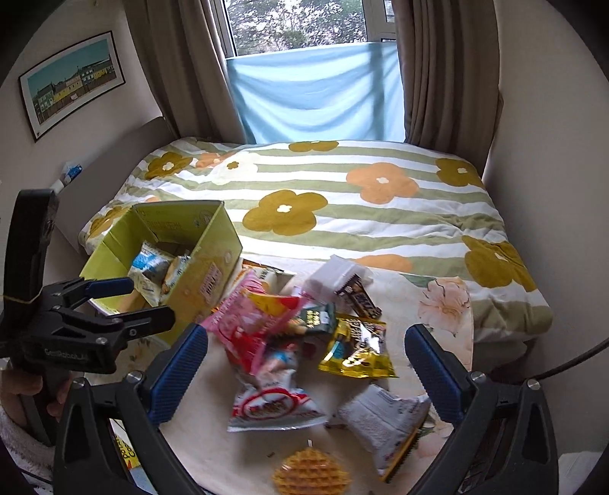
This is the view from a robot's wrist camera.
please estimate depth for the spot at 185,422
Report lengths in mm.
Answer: 249 mm.
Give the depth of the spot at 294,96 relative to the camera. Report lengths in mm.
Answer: 1181 mm.
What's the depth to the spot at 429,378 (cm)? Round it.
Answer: 8 cm.
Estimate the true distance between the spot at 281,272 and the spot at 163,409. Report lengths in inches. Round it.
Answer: 12 in.
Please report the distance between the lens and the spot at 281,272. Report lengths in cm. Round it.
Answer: 37 cm.
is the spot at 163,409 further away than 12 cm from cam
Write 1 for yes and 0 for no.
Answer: 0
